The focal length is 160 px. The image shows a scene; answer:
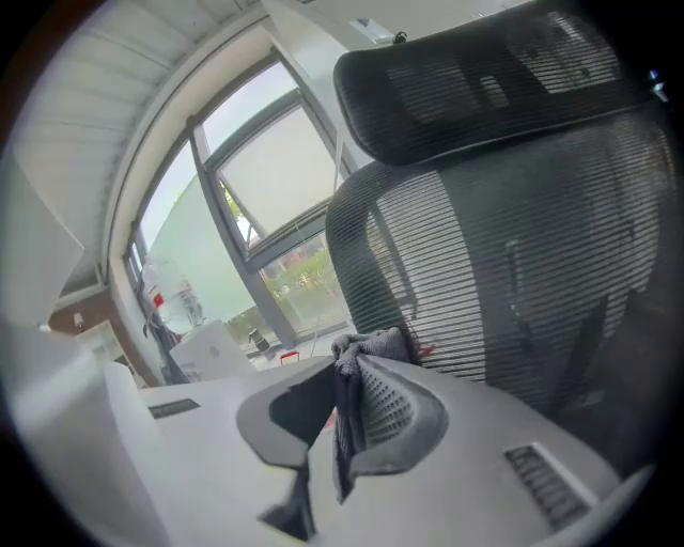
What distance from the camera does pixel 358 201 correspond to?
0.527 feet

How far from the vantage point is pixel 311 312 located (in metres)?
1.191

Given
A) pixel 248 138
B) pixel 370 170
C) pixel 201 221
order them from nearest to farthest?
pixel 370 170, pixel 248 138, pixel 201 221

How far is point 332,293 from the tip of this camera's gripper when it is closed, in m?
1.020

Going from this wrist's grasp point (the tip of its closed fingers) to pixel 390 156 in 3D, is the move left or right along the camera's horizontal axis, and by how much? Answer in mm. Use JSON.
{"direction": "right", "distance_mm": 42}

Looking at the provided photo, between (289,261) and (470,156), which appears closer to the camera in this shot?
(470,156)

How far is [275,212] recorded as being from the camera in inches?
41.77

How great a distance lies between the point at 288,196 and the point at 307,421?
1197 mm

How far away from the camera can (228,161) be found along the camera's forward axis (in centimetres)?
92.8

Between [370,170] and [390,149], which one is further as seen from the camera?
[370,170]

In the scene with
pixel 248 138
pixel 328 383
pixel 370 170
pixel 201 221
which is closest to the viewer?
pixel 328 383

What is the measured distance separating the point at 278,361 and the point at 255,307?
18.27 inches

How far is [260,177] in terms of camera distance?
0.982m

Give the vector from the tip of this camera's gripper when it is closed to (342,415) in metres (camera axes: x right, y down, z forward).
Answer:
(0.005, 0.041, -0.016)

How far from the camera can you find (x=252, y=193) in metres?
1.025

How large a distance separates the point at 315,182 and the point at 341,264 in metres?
1.022

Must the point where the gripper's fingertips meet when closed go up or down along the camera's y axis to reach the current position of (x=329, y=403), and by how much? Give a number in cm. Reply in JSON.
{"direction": "down", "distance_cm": 3.2}

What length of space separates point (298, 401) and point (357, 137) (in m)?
0.173

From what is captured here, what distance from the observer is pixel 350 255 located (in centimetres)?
17.2

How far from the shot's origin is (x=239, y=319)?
1274 mm

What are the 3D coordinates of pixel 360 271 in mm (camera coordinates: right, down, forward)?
(15, -4, 165)

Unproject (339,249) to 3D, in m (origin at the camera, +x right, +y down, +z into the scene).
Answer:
(-0.007, -0.029, 0.180)

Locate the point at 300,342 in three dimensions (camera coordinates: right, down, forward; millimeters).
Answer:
(-350, 517, 1188)

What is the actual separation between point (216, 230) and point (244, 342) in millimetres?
1056

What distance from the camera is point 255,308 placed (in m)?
1.210

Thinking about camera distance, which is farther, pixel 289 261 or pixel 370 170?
pixel 289 261
